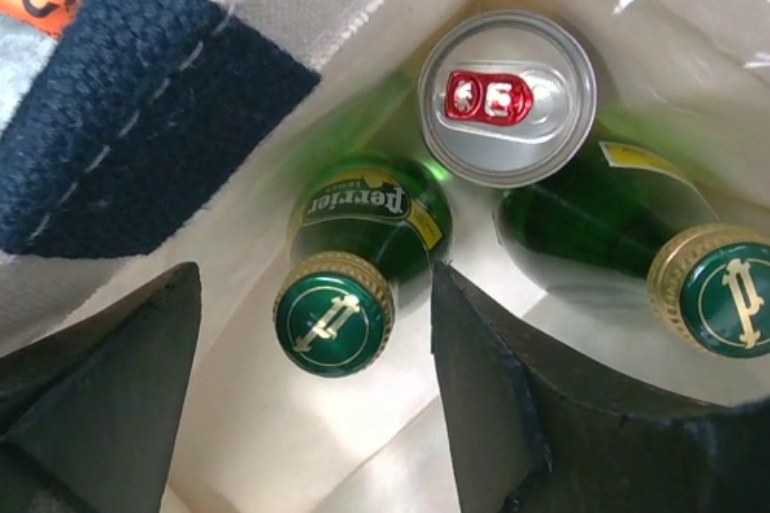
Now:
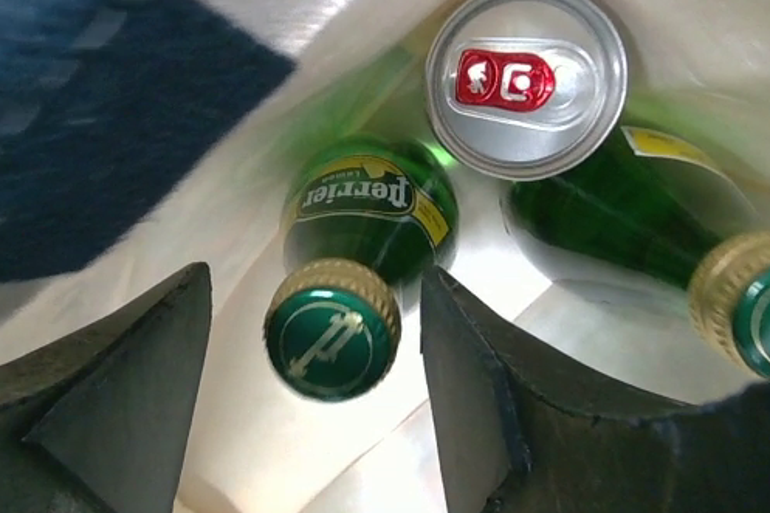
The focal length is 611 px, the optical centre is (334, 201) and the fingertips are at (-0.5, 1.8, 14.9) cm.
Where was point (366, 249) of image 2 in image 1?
[365, 248]
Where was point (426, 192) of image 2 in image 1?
[422, 202]
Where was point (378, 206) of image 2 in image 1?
[377, 212]
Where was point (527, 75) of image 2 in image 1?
[508, 93]
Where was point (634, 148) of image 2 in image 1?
[609, 160]
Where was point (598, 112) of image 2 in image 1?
[573, 126]
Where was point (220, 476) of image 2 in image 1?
[228, 485]
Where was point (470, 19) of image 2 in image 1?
[456, 44]
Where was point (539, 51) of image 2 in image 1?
[519, 72]
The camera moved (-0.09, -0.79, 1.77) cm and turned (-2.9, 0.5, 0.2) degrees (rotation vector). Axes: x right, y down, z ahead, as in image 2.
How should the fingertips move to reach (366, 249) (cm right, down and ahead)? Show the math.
In image 1: (365, 248)
Lens distortion: small
Without the rotation = (365, 248) rotated by (2.9, -0.5, -0.2) degrees = (360, 217)
Disparity in y = 217 - 249 = -32 px
Pixels from centre = 217 - 201 = 16 px
Depth = (focal length * move down - pixels from centre * move ahead) / disparity = (611 * (-0.79) - 16 * 1.77) / (-32) = (-482.69 - 28.32) / (-32) = -511.01 / (-32) = 16.0 cm
Right of the camera = (x - centre x) * depth / focal length = (366 - 334) * 16.0 / 611 = 0.8 cm
Down from the camera = (y - centre y) * depth / focal length = (249 - 201) * 16.0 / 611 = 1.3 cm
From the fingertips = (right, down, depth) - fingertips = (0.8, 1.3, 16.0) - (-0.5, 1.8, 14.9) = (1.3, -0.5, 1.1) cm
Between the fingers? maybe
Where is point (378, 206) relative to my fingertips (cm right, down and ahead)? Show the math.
In image 1: (377, 212)
Lens distortion: small
Without the rotation = (377, 212) rotated by (2.9, -0.5, -0.2) degrees = (372, 181)
Disparity in y = 181 - 206 = -25 px
Pixels from centre = 181 - 201 = -20 px
Depth = (focal length * move down - pixels from centre * move ahead) / disparity = (611 * (-0.79) - (-20) * 1.77) / (-25) = (-482.69 - (-35.4)) / (-25) = -447.29 / (-25) = 17.9 cm
Right of the camera = (x - centre x) * depth / focal length = (378 - 334) * 17.9 / 611 = 1.3 cm
Down from the camera = (y - centre y) * depth / focal length = (206 - 201) * 17.9 / 611 = 0.1 cm
From the fingertips = (right, down, depth) - fingertips = (1.3, 0.1, 17.9) - (-0.5, 1.8, 14.9) = (1.8, -1.7, 3.0) cm
Between the fingers? no
